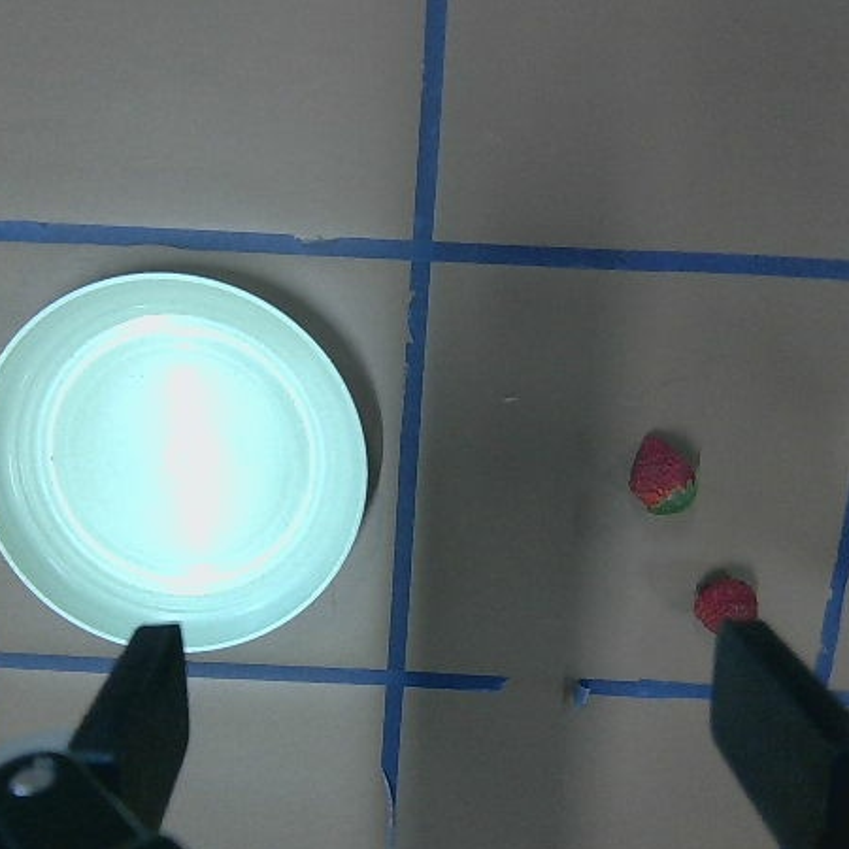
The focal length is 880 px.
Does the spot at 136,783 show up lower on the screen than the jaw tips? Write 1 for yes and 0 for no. 1.
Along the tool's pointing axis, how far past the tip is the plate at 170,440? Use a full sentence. Only counting the approach direction, the plate at 170,440 is forward of the fingertip plane by 29.6 cm.
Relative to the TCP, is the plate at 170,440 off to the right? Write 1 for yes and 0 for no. 0
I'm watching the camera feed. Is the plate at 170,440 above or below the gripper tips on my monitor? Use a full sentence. The plate at 170,440 appears above the gripper tips in the photo.
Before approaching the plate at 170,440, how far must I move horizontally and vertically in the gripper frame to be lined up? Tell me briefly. Shift 12.9 cm to the left and 2.7 cm down.
